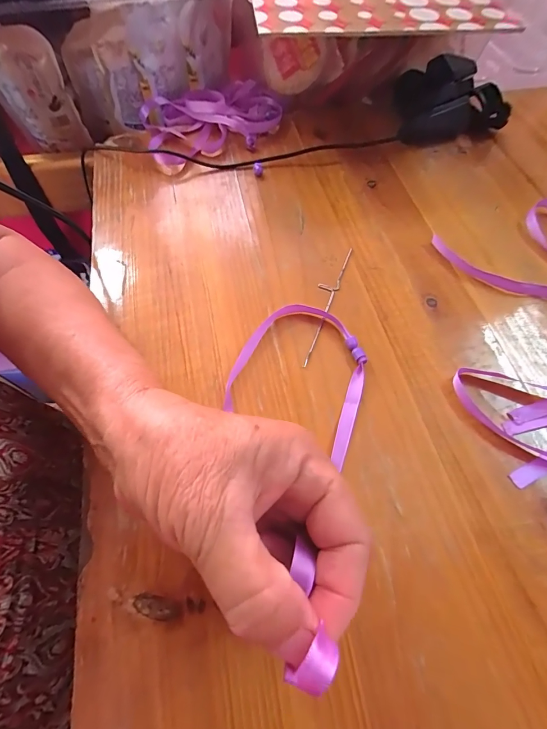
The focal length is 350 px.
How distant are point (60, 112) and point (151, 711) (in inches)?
21.92

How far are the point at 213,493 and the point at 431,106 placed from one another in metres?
0.442

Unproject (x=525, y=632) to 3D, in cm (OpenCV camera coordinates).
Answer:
(13.1, 13.9, 18.2)

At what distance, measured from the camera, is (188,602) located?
18.9cm

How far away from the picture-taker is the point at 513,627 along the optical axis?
0.601ft

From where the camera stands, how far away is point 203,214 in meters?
0.336

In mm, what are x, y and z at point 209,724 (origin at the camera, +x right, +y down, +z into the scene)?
(-30, 170, 166)

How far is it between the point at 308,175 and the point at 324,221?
7.6cm

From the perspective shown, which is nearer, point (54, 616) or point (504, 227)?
point (54, 616)

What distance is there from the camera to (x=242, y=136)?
38.5 centimetres

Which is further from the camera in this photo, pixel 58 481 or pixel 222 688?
pixel 58 481

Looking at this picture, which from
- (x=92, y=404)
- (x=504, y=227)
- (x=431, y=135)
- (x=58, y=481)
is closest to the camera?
(x=92, y=404)

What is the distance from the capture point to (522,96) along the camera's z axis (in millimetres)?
491

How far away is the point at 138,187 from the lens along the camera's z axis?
36.1 centimetres

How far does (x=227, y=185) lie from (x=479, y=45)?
1.254ft

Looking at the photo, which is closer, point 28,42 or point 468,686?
point 468,686

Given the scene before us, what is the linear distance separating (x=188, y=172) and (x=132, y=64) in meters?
0.163

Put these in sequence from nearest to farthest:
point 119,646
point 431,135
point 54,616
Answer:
point 119,646, point 54,616, point 431,135

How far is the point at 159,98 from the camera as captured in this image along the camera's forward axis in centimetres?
41.8

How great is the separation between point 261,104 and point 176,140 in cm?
11.2

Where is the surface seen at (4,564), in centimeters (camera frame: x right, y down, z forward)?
(-16.6, 12.4, 21.7)

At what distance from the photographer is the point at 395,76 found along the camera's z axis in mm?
448

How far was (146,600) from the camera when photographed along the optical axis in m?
0.190
